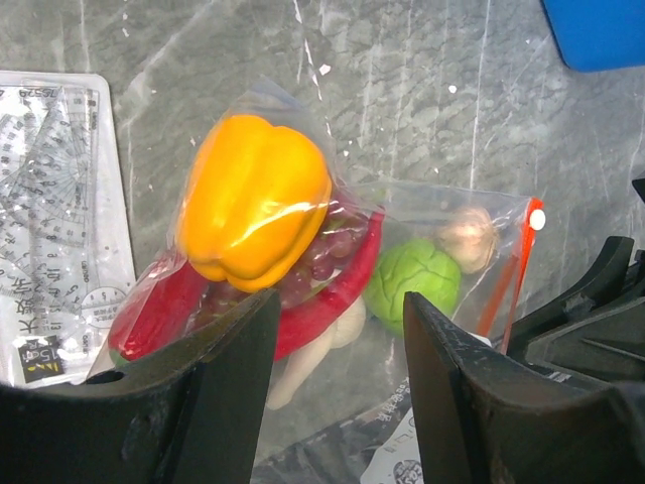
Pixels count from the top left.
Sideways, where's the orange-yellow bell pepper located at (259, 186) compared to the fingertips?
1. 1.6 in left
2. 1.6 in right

1

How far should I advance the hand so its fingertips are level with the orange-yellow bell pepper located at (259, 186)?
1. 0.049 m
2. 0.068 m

2

